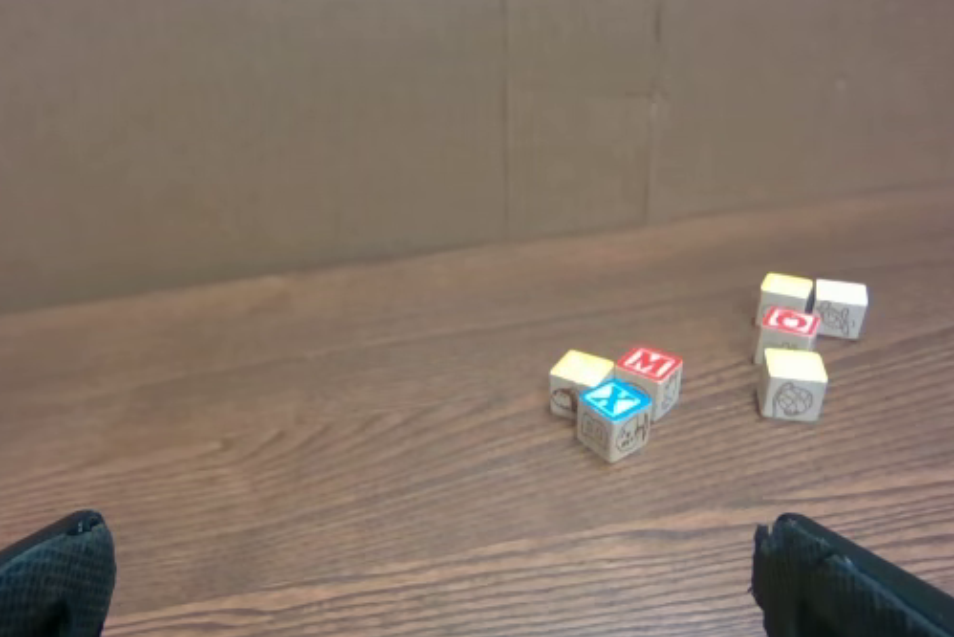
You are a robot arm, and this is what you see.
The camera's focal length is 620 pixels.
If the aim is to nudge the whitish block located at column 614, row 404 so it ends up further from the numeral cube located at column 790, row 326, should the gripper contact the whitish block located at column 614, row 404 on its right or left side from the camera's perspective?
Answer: right
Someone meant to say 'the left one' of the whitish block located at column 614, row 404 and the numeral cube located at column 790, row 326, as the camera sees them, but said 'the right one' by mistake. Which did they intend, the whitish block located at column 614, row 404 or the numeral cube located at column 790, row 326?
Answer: the whitish block
